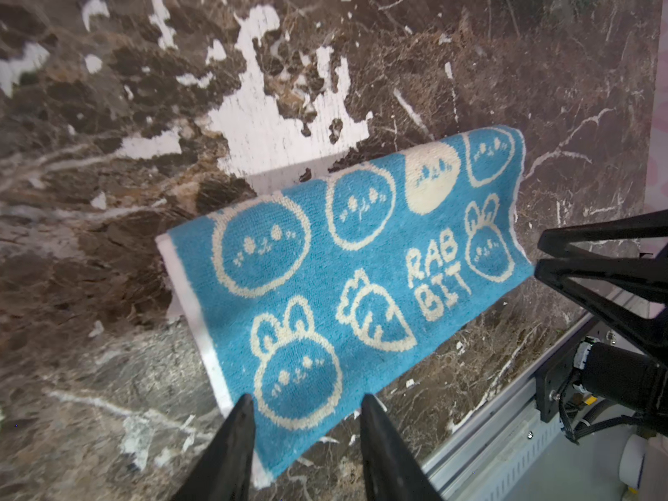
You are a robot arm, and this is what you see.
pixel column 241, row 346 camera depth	14 cm.
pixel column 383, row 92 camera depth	19 cm.
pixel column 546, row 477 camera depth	41 cm.
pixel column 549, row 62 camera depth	30 cm.
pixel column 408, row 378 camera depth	24 cm.
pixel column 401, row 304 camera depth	20 cm.
